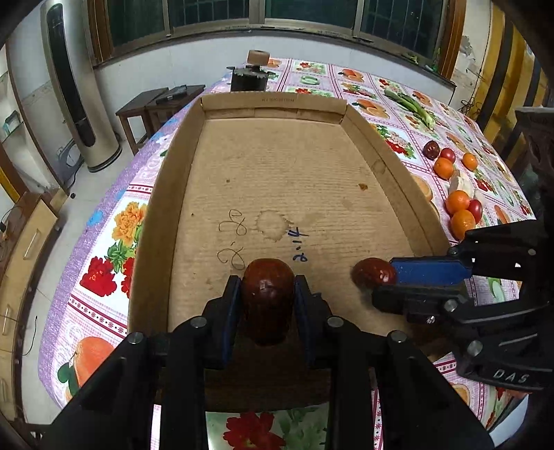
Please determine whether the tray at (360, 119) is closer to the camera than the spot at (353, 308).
No.
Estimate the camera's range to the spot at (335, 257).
About 15 centimetres.
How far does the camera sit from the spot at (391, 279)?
About 11 centimetres.
